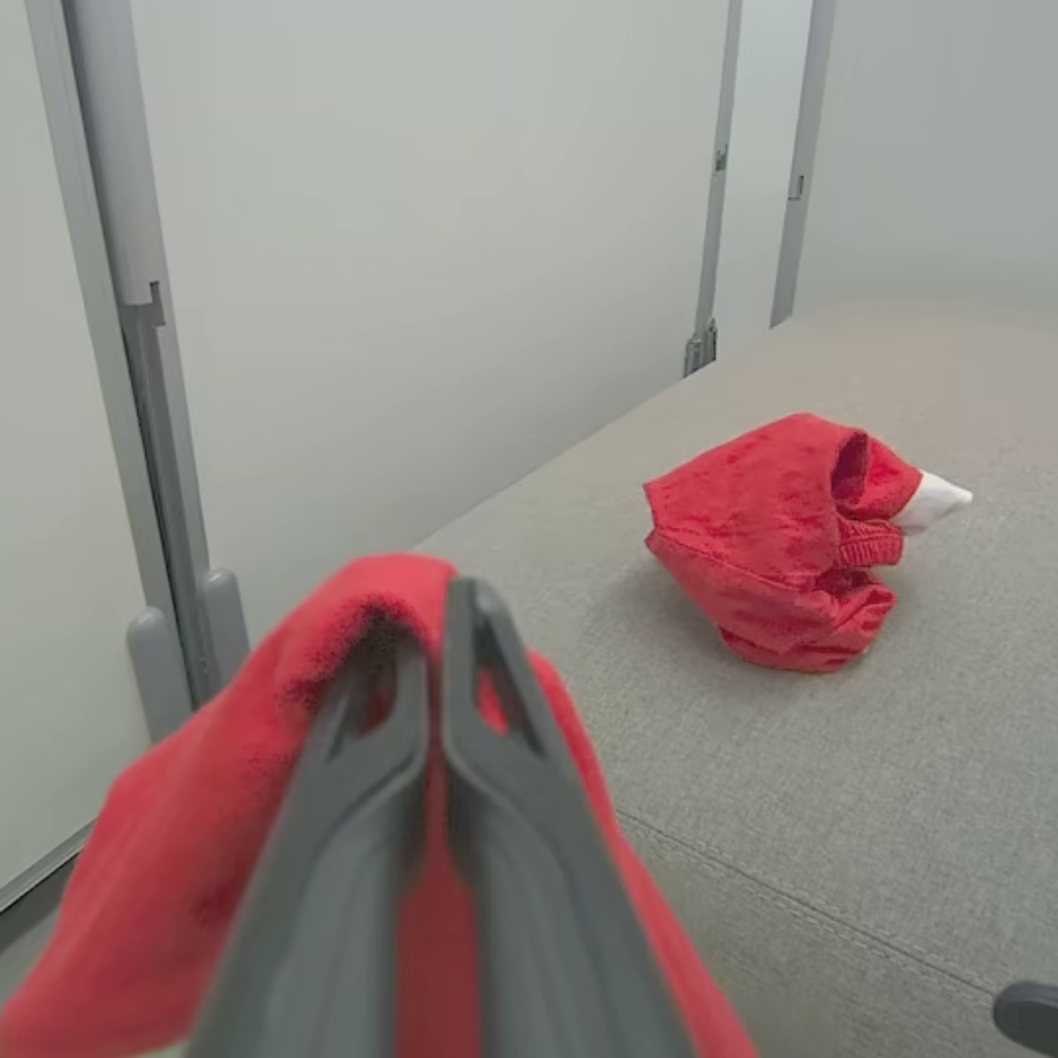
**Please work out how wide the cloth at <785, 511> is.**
12.4 centimetres

